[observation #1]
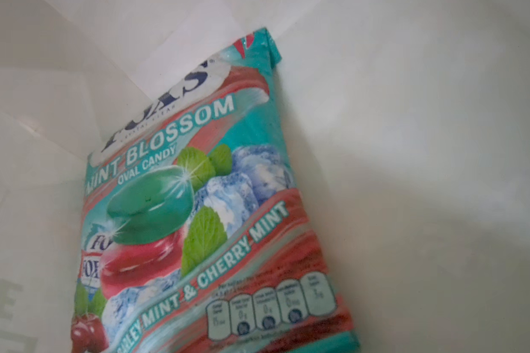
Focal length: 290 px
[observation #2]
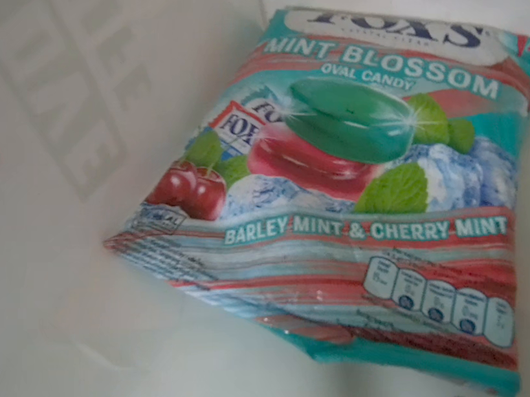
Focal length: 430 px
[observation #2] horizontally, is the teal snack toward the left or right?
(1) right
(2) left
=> 1
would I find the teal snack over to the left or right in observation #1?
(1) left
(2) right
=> 1
